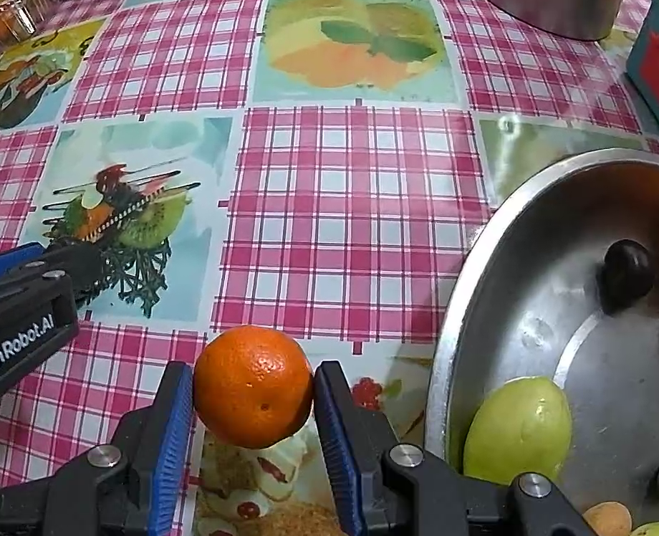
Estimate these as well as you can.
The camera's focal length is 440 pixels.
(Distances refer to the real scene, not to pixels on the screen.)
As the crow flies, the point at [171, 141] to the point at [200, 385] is 0.157 metres.
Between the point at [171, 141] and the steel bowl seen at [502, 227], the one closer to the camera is the steel bowl seen at [502, 227].
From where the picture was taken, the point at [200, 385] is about 0.111 metres away.
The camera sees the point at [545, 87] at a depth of 0.229 metres.
